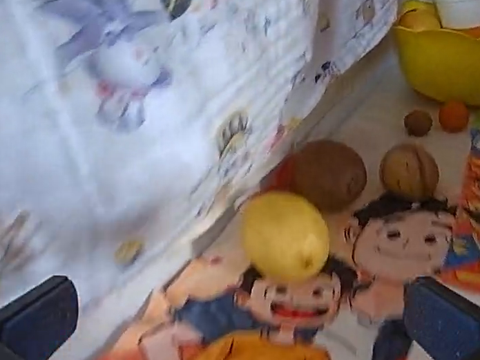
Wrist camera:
If you pan a magnifier downward starting at the photo's top edge, which of the small orange near (453, 115) or the yellow fruit near (284, 233) does it pass over first? the small orange
With col = int(2 * x / width), which index would the yellow bowl near (445, 65) get, column 0 or column 1? column 1
To centre the small orange near (453, 115) by extending the frame, which side should I extend, right or left? right
Someone sees this photo reflected in a mirror. Which half, right or left, should they look at to find the small orange near (453, 115)? left
Would panning the wrist camera slightly right bring the yellow bowl near (445, 65) nearer the image centre? yes
Treating the picture as a map oriented with north at the top, which is further south: the small orange near (453, 115) or the yellow fruit near (284, 233)? the yellow fruit
